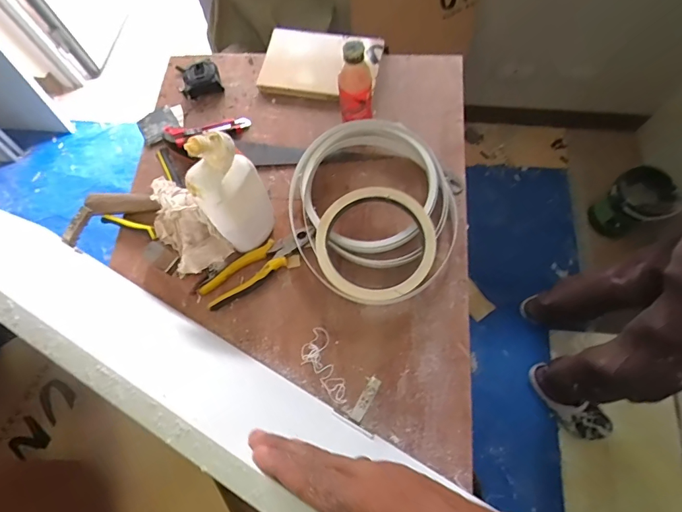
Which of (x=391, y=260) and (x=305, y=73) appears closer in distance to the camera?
(x=391, y=260)

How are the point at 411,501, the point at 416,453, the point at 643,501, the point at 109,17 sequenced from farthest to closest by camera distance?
1. the point at 109,17
2. the point at 643,501
3. the point at 416,453
4. the point at 411,501

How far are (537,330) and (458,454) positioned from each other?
35.11 inches

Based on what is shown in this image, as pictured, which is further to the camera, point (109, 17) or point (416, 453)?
point (109, 17)

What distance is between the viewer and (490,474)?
122.2cm

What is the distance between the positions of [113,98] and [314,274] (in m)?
1.686

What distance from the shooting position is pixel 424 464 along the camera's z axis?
22.58 inches

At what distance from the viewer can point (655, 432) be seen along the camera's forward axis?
112.1cm

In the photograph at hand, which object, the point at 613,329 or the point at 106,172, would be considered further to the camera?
the point at 106,172

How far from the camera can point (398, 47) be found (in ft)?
4.304

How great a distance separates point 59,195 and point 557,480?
207.1 cm

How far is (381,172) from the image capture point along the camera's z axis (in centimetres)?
75.5

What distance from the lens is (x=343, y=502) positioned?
238mm

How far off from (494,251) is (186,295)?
1147mm

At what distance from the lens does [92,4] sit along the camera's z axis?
1.934 metres

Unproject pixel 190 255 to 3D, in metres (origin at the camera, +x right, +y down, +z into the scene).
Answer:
(-0.233, -0.001, 0.645)

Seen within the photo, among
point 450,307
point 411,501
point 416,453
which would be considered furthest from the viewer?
point 450,307

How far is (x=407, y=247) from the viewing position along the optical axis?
0.683 metres

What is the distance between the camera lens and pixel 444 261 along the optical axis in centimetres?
69.0

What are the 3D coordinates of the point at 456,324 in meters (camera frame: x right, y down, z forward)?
(0.180, 0.107, 0.645)

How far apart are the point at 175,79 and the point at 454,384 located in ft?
2.574

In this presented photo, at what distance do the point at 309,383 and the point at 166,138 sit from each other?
19.80 inches

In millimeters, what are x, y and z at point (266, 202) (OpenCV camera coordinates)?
(-116, -82, 640)
